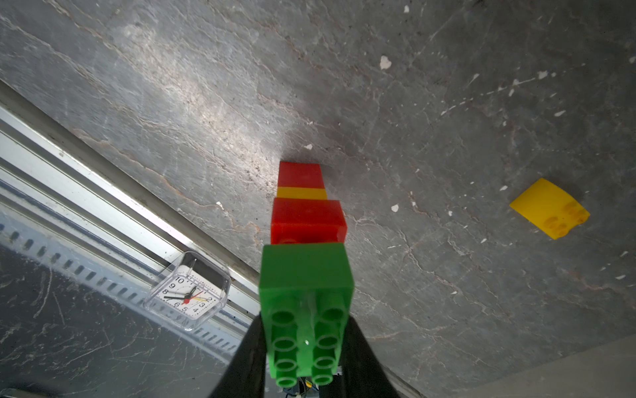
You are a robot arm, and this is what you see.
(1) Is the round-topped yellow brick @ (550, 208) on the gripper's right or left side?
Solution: right
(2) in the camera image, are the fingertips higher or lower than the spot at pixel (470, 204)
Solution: lower
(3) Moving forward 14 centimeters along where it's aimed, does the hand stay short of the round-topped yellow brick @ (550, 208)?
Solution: no
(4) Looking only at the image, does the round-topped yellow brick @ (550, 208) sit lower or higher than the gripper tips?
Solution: higher
